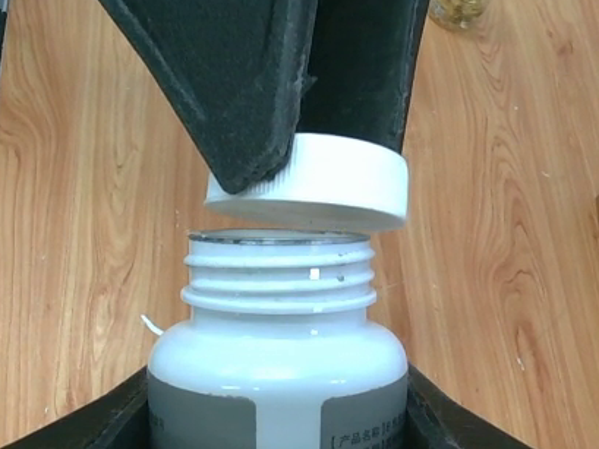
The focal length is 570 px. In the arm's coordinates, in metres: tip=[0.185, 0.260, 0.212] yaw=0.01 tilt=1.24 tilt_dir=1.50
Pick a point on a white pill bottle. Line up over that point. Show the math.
White pill bottle: at (280, 385)
Spot straight below the gripper: (283, 368)
Gap right in the picture ≈ -0.013 m
Gap up in the picture ≈ -0.016 m
Picture right, in the arm's axes = (cos(yaw), sin(yaw)) = (cos(0.01), sin(0.01)) = (1.000, 0.010)
Picture up, in the arm's axes = (-sin(yaw), cos(yaw)) = (-0.010, 1.000)
Move = gap right * picture right + gap up * picture up = -0.013 * (1.000, 0.010) + (-0.016) * (-0.010, 1.000) = (-0.013, -0.016) m
New position = tip + move = (0.185, 0.260) + (-0.013, -0.016) = (0.172, 0.244) m
Distance to move = sqrt((-0.013)^2 + (-0.016)^2) = 0.021 m
Lined up to begin with (within 0.02 m)? 0.021 >= 0.02, so no
